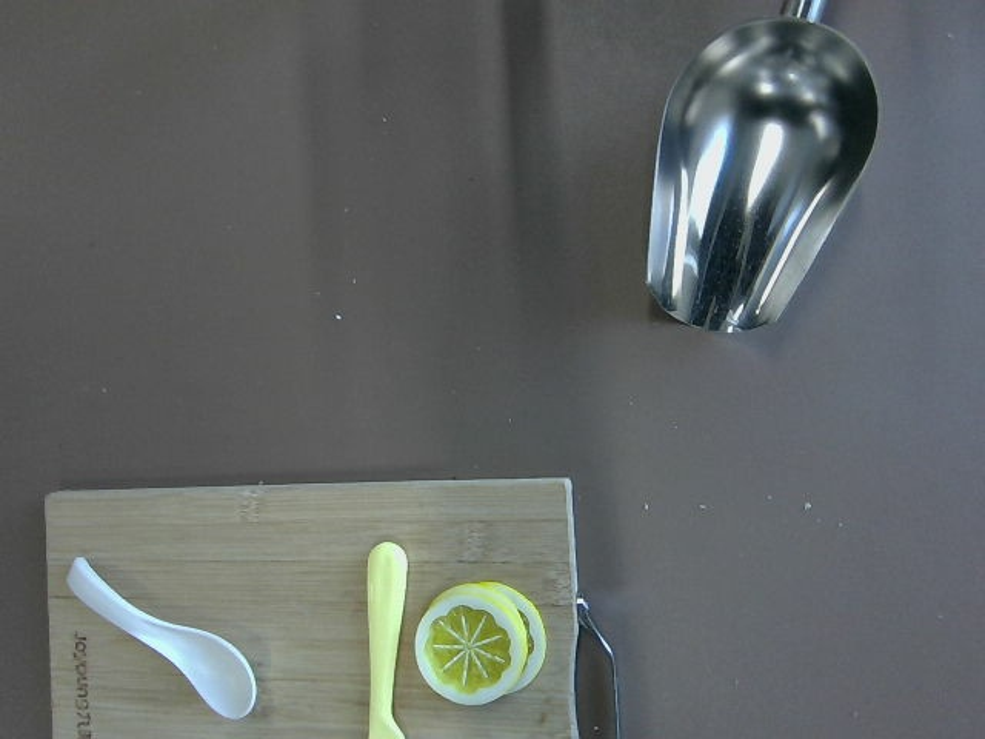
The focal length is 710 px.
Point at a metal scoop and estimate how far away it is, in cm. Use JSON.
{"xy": [767, 134], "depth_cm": 34.9}
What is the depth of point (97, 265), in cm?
45.9
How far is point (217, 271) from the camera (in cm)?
44.0
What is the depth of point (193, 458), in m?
0.440
